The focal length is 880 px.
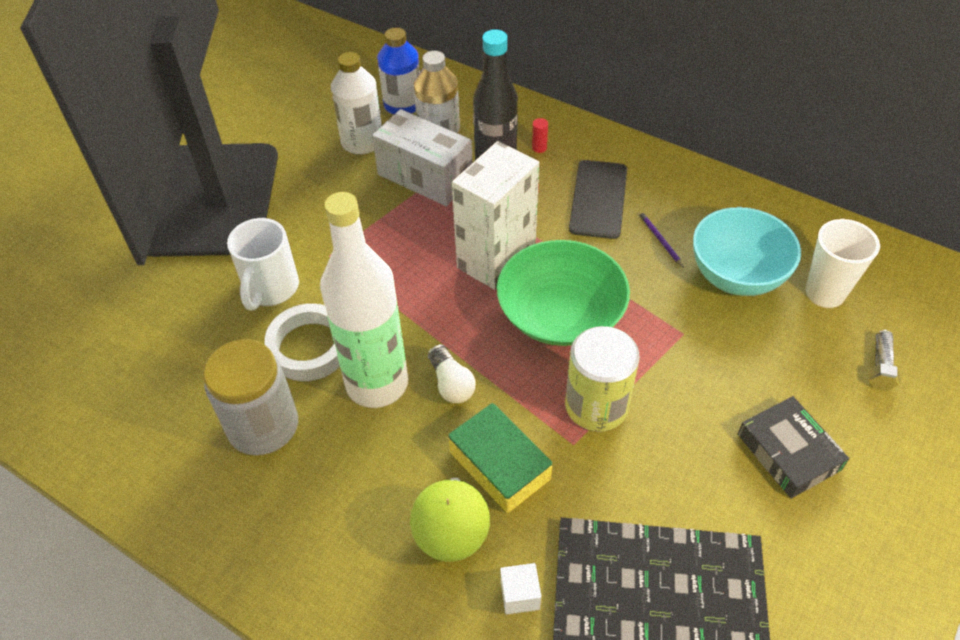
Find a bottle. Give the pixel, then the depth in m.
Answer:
[398,72], 1.311 m

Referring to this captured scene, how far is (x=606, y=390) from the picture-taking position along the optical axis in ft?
3.115

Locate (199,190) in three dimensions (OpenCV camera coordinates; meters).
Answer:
(-0.402, -0.186, 1.266)

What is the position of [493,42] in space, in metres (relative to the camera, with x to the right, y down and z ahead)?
(0.017, -0.346, 1.100)

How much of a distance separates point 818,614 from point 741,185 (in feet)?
2.028

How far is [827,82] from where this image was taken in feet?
4.198

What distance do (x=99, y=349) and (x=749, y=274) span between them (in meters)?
0.838

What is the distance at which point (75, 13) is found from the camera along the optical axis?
845mm

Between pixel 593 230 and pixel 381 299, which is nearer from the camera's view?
pixel 381 299

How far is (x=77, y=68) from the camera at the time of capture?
847mm

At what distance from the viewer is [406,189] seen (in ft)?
4.179

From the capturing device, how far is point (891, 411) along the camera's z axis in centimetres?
103.2

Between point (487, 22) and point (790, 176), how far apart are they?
585mm

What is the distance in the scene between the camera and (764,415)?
0.999 m

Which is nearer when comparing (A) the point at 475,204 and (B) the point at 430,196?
(A) the point at 475,204

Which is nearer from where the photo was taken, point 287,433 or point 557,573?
point 557,573

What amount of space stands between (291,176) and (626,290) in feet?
1.740

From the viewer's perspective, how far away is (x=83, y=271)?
118.9cm

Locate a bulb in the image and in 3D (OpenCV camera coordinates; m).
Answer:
(451,376), at (-0.033, 0.065, 1.022)
